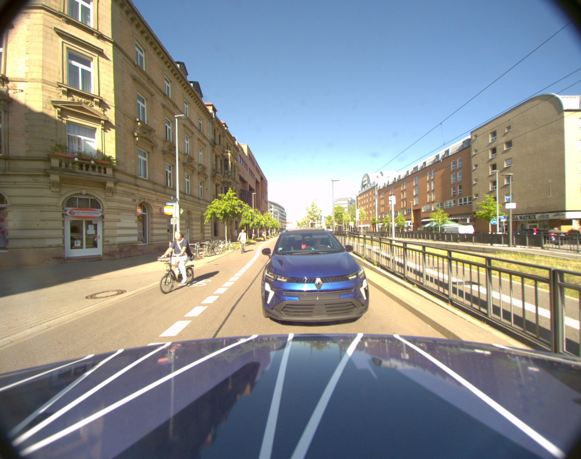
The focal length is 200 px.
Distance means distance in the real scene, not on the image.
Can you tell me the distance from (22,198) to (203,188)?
14.5m

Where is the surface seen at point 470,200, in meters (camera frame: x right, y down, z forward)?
(38.01, -6.54, 43.39)

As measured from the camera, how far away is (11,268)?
963 cm

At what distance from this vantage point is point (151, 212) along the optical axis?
15.0 m

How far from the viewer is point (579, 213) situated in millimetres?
25335

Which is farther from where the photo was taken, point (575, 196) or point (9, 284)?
point (575, 196)

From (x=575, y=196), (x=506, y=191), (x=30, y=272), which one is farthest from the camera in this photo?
(x=506, y=191)

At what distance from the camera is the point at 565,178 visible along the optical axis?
25.2 metres

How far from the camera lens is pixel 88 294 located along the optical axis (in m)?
5.96

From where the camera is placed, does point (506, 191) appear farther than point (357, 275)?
Yes

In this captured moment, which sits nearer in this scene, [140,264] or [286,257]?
[286,257]

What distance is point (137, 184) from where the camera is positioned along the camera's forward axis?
13.6 metres

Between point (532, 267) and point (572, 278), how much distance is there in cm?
215

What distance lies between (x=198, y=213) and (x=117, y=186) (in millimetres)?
10100

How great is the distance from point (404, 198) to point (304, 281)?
7047 cm

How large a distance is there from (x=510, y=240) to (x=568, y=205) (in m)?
24.3

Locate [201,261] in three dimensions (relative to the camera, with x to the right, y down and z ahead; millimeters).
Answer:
(-5321, 1762, 12068)

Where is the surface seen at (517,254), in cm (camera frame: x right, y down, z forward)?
(1162, 117, 1051)

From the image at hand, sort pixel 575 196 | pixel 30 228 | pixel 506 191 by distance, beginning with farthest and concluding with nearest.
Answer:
1. pixel 506 191
2. pixel 575 196
3. pixel 30 228

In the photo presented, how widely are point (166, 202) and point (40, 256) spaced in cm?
787

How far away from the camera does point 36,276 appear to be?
27.5ft

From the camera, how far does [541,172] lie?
27.5 meters

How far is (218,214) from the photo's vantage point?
22427 mm
